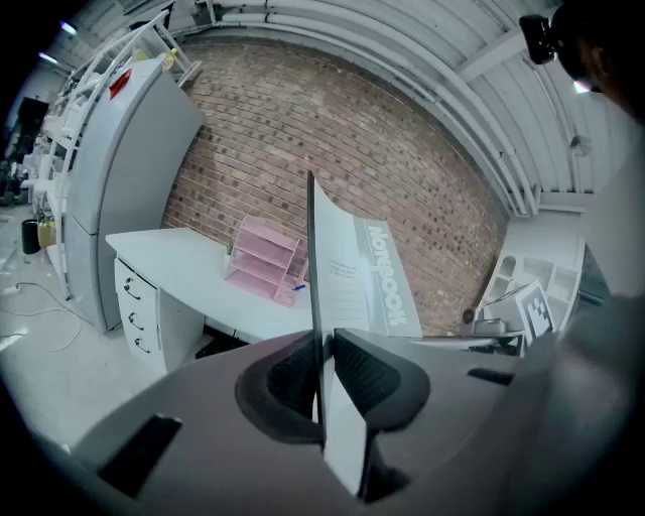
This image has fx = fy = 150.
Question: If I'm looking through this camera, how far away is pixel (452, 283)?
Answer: 1272 mm

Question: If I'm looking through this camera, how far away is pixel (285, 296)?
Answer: 630 mm

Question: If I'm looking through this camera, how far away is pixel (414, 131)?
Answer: 908 mm

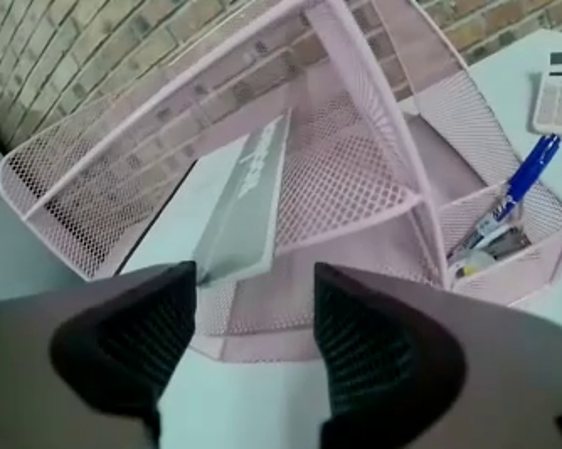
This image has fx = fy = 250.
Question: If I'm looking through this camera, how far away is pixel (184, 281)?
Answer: 97 mm

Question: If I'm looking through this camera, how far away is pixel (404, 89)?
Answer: 392 mm

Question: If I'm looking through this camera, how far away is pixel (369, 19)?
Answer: 316 mm

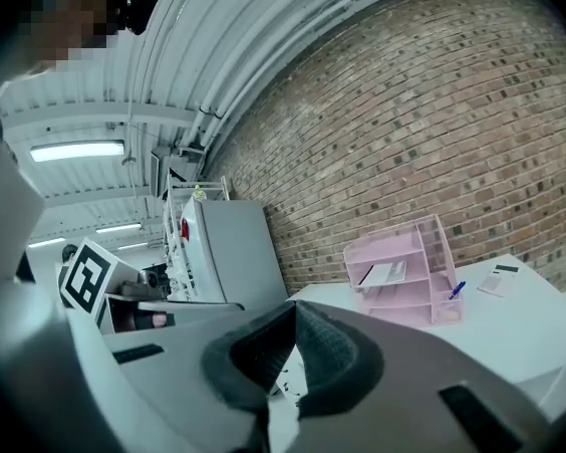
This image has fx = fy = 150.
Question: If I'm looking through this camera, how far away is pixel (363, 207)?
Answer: 743 mm

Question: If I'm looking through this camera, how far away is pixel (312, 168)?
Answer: 930 mm

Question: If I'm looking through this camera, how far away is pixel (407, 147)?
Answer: 538 mm

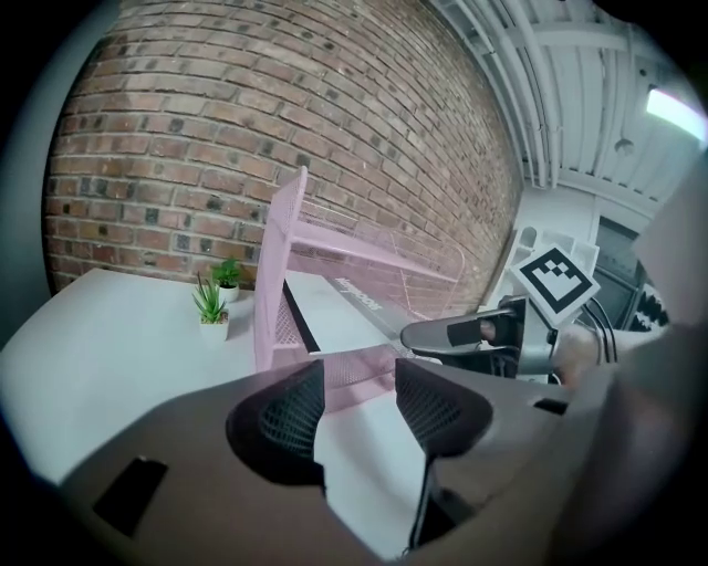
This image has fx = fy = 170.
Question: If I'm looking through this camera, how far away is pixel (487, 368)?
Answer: 127 mm

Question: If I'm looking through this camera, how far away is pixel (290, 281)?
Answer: 225 mm

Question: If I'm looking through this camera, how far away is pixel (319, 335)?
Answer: 133 mm

